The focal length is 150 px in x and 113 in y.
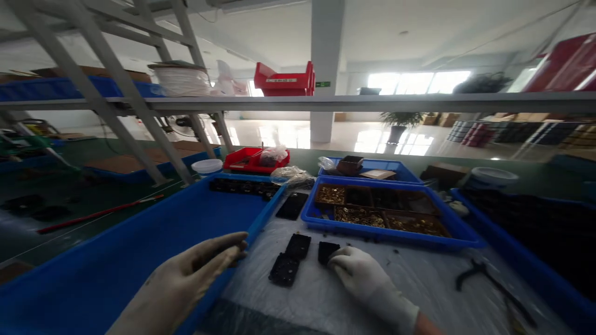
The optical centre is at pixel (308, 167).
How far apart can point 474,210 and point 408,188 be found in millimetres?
190

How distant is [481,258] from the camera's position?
14.42 inches

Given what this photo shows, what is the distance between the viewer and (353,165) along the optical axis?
2.494 feet

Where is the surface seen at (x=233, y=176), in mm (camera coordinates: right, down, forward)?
(-350, 56, 681)

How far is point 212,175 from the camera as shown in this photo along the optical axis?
2.234ft

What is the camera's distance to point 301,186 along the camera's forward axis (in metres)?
0.663

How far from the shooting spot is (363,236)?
0.420m

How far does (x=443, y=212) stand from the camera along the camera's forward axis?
456 mm

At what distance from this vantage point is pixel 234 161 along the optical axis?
0.884 m

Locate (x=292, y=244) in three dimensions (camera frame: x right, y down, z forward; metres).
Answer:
(-0.042, 0.269, 0.387)

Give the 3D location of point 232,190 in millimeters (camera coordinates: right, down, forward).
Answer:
(-342, 137, 653)

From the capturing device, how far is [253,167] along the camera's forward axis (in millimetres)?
791

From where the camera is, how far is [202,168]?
714mm
